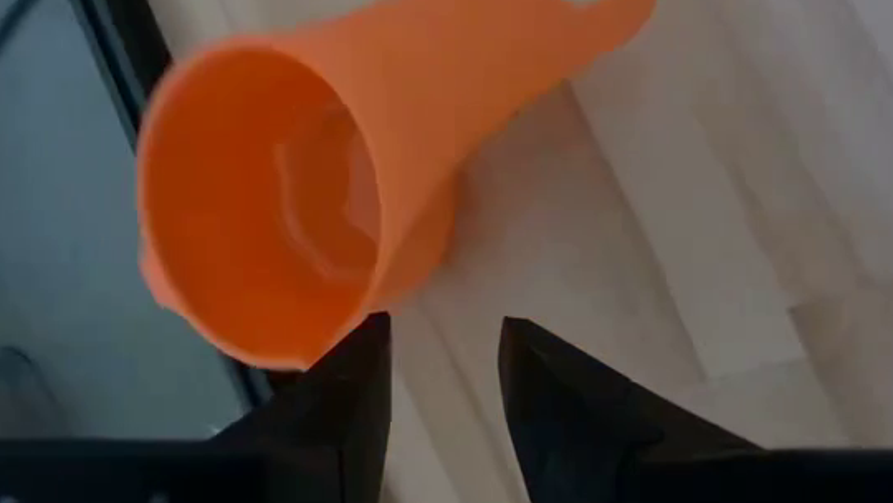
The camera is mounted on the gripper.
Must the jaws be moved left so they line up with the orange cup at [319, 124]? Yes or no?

Yes.

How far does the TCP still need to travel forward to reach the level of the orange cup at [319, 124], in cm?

6.9cm from the fingertips.

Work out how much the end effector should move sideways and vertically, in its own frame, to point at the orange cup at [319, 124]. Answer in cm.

Shift 3.6cm left and 3.5cm up.

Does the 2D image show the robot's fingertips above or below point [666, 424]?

The robot's fingertips appear above point [666, 424] in the 2D image.

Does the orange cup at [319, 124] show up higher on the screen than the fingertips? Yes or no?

Yes.

